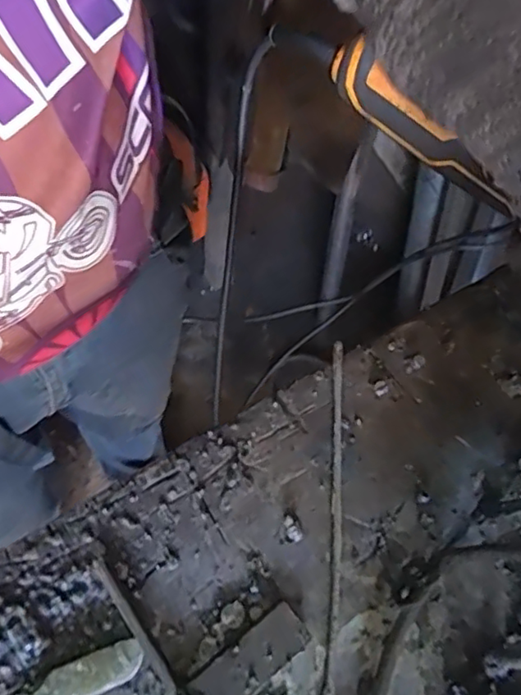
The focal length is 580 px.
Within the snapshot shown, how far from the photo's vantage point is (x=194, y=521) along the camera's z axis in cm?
22.4

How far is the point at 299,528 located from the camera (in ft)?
0.743

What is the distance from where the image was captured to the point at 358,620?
21.7 centimetres

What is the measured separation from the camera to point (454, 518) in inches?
9.46

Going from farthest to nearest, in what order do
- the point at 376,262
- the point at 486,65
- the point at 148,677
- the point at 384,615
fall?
1. the point at 376,262
2. the point at 384,615
3. the point at 148,677
4. the point at 486,65

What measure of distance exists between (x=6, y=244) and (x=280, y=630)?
179mm

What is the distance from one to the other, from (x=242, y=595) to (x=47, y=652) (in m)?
0.069

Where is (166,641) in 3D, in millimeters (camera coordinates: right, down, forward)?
(-33, 101, 203)

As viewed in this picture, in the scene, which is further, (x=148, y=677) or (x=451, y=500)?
(x=451, y=500)

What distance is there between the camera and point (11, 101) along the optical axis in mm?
209

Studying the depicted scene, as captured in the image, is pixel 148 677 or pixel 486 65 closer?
pixel 486 65

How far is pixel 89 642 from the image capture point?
200mm

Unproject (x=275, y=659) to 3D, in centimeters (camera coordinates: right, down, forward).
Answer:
(0.5, 10.6, 20.3)

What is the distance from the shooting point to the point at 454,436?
25.8cm

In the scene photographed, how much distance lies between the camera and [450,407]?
26.4 centimetres

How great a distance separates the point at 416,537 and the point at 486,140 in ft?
0.484

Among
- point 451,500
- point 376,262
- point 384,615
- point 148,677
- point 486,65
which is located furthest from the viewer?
point 376,262

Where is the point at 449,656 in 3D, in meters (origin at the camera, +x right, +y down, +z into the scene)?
(0.066, 0.109, 0.216)

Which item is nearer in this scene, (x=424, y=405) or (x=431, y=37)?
(x=431, y=37)

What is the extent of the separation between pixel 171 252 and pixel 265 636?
1.069ft

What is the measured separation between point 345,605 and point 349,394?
0.274 feet

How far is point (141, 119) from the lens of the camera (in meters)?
0.275

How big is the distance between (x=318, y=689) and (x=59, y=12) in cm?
26.2
